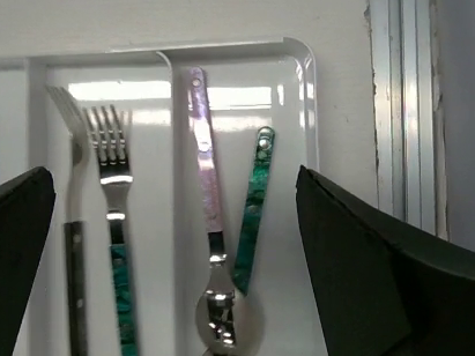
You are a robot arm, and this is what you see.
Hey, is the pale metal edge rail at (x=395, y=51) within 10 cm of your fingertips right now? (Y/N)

N

